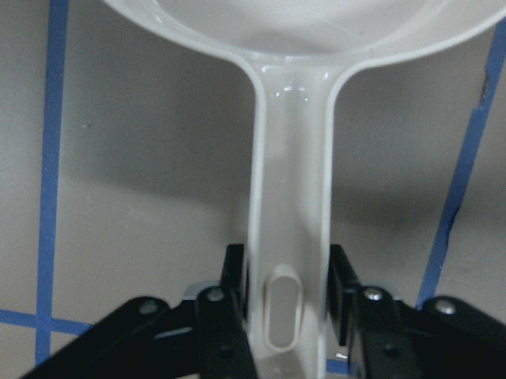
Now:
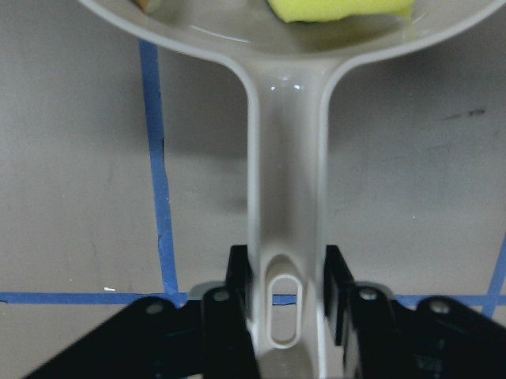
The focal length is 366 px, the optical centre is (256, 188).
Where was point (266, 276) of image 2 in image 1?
moved
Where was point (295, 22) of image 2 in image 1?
out of view
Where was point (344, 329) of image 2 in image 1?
on the gripper
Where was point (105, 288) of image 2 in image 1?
hidden
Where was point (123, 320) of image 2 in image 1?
on the gripper
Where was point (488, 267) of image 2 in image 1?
out of view
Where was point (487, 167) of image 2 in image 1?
out of view
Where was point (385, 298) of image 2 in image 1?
on the gripper
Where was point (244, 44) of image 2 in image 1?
out of view
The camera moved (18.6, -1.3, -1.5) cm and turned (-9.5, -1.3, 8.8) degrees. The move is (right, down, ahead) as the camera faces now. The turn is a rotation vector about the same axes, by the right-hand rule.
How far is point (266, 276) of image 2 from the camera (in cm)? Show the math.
Same point in image 1: it moved, so can't triangulate
Estimated depth ≈ 15.5 cm
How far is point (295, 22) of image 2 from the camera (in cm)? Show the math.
Same point in image 1: out of view, so can't triangulate
Estimated depth ≈ 17.2 cm
